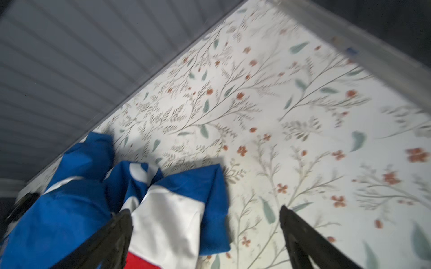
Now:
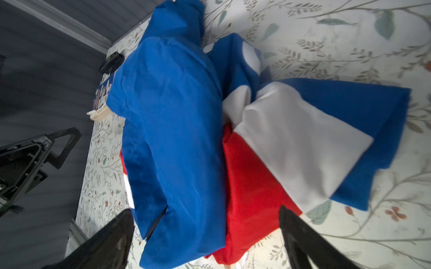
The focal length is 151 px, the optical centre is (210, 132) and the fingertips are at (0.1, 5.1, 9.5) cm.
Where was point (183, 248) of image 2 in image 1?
out of view
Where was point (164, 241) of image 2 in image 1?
out of view
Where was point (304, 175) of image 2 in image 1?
[172, 249]
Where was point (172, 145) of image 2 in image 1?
out of view
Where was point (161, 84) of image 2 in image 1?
[54, 228]
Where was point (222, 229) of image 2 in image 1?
out of view
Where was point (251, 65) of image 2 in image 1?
[138, 178]
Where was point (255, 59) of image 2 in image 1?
[141, 173]
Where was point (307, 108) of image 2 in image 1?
[171, 197]
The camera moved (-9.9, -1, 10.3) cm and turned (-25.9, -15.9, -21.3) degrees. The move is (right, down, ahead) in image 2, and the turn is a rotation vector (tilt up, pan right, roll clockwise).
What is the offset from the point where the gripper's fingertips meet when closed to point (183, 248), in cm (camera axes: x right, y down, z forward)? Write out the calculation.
Same point in image 1: out of view, so can't triangulate
Depth by eye: about 16.9 cm
Right of the camera: about -2.9 cm
Down from the camera: about 12.2 cm
Offset = (right, down, depth) - fingertips = (-2.9, 12.2, 16.9) - (0.1, 5.1, 9.5) = (-3.0, 7.1, 7.4) cm
Between the fingers? no
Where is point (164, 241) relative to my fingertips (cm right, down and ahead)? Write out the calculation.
Same point in image 1: out of view, so can't triangulate
Depth by eye: about 19.0 cm
Right of the camera: about -5.7 cm
Down from the camera: about 12.8 cm
Offset = (right, down, depth) - fingertips = (-5.7, 12.8, 19.0) - (0.1, 5.1, 9.5) = (-5.8, 7.7, 9.5) cm
Between the fingers? no
